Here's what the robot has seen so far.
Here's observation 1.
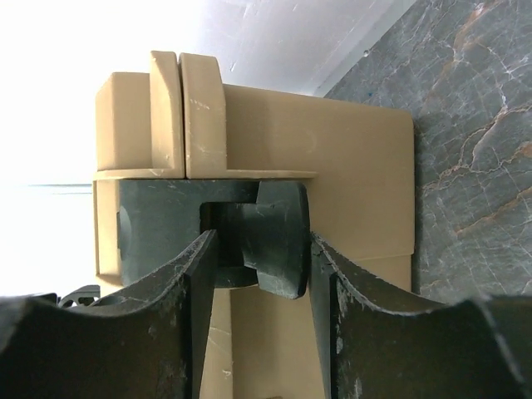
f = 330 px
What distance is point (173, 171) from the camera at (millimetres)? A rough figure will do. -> The depth is 152 mm.
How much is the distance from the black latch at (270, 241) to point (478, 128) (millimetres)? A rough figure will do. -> It comes to 154 mm.
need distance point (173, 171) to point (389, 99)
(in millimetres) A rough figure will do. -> Somewhere around 202 mm.
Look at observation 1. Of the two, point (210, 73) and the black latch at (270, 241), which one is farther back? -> Point (210, 73), it's more distant.
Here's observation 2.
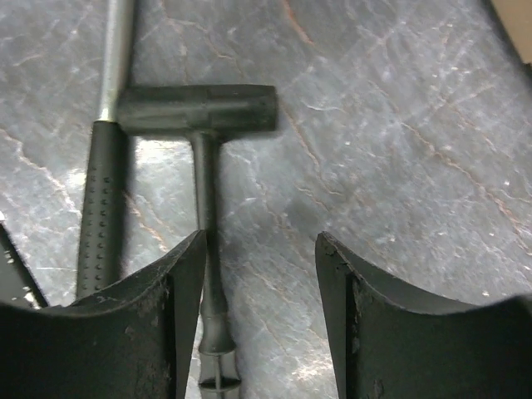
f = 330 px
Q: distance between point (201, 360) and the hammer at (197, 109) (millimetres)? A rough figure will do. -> Looks like 129 mm.
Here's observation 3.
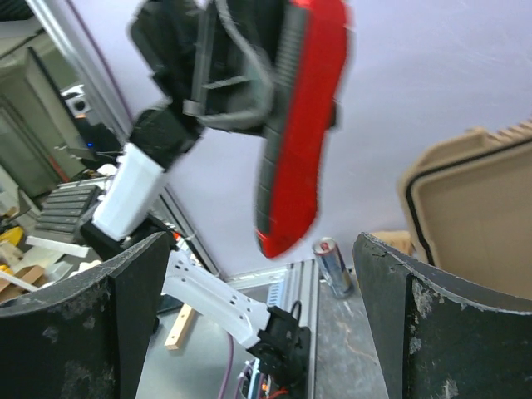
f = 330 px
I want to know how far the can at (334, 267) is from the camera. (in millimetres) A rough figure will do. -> About 681 mm from the camera.
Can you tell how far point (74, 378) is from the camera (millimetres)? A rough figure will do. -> Roughly 76 mm.
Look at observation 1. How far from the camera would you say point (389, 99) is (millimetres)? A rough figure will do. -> Depth: 271 mm.
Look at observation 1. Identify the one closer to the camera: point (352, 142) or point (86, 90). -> The closer one is point (352, 142).
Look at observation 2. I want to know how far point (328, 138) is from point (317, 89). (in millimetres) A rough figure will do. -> approx 26 mm
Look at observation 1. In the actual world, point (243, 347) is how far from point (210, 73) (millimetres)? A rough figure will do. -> Close to 152 mm.
